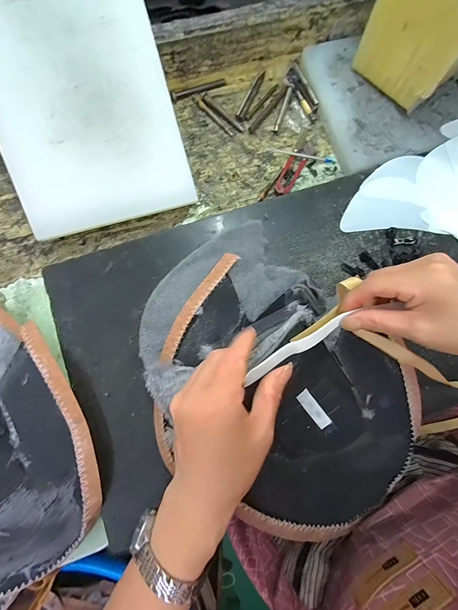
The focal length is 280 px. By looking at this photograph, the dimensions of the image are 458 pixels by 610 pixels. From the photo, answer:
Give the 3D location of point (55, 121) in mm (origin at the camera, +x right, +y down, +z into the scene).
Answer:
(-193, -205, 313)

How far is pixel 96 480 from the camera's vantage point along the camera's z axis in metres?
0.268

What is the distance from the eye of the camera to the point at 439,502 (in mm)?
247

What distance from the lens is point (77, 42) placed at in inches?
11.98

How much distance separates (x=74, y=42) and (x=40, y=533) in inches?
19.70

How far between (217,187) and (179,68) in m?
0.167

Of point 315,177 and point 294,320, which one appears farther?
point 315,177

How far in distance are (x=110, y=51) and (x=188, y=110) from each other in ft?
0.394

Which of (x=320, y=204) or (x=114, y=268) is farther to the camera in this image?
(x=320, y=204)

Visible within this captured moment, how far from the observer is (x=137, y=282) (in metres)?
0.325

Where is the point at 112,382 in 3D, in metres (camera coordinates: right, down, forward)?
(-0.124, 0.083, 0.298)

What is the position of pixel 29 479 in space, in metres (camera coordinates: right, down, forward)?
(-0.187, 0.165, 0.264)

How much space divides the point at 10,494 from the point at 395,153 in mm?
583

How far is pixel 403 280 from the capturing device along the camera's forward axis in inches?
7.78

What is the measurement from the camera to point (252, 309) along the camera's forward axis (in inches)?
12.52

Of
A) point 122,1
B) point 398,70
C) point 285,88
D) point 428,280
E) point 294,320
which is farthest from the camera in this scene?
point 285,88

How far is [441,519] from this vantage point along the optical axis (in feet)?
0.745

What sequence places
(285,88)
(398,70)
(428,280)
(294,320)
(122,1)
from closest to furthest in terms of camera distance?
1. (428,280)
2. (294,320)
3. (122,1)
4. (398,70)
5. (285,88)

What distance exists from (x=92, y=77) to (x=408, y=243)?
41.6cm

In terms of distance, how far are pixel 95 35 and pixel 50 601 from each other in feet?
2.543

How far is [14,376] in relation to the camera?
28.2 cm

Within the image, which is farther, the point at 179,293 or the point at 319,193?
the point at 319,193

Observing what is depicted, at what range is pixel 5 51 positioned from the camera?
11.49 inches
